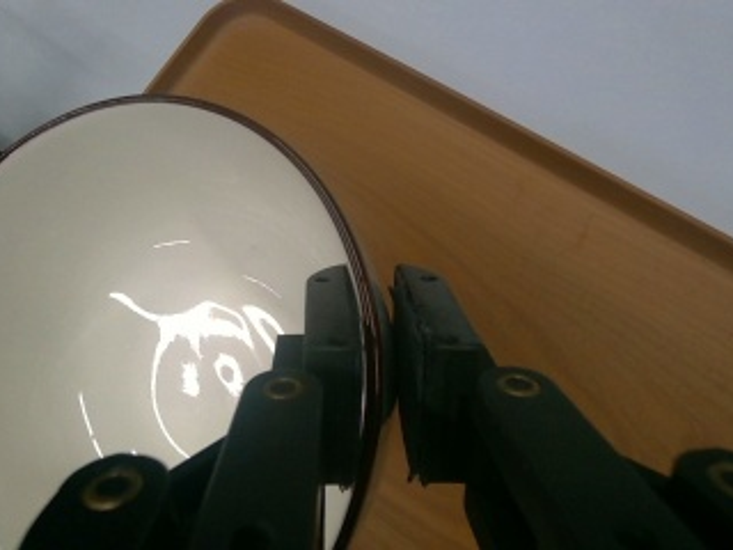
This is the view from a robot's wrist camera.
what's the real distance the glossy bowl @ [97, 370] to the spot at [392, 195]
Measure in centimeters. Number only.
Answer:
17.0
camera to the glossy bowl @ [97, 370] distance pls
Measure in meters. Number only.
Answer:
0.123
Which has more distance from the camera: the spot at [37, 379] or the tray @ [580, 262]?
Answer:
tray @ [580, 262]
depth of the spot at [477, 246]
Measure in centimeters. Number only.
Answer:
24.3
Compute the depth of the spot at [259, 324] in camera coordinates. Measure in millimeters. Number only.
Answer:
120
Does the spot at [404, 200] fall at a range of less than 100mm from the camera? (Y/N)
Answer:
N
